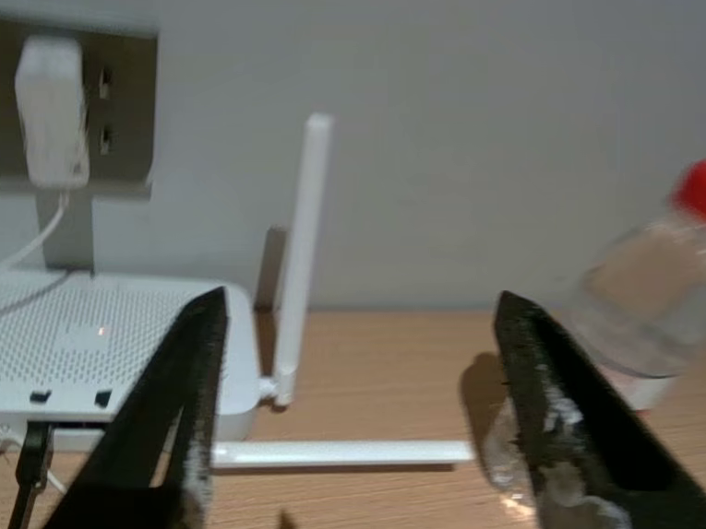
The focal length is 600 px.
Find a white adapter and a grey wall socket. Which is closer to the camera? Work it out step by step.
White adapter: pixel (50, 93), depth ≈ 25.0 cm
Grey wall socket: pixel (120, 53), depth ≈ 28.5 cm
Compare the depths: 25.0 < 28.5
Closer to the camera: white adapter
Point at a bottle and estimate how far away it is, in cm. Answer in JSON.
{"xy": [645, 305], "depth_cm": 27.1}
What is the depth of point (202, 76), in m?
0.33
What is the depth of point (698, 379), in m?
0.50
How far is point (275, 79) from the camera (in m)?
0.35
